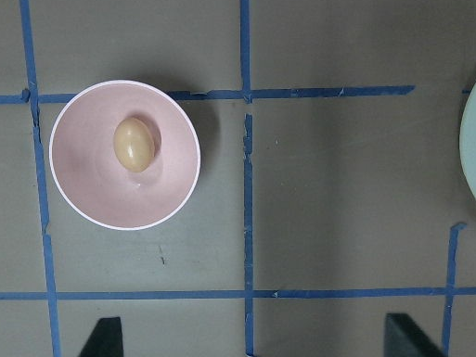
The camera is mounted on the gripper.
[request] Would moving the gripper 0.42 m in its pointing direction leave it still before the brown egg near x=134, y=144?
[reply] No
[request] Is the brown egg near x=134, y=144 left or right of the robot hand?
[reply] left
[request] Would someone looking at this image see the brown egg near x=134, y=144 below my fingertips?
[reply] No
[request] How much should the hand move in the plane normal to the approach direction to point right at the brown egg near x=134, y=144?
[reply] Left: 0.100 m, up: 0.057 m
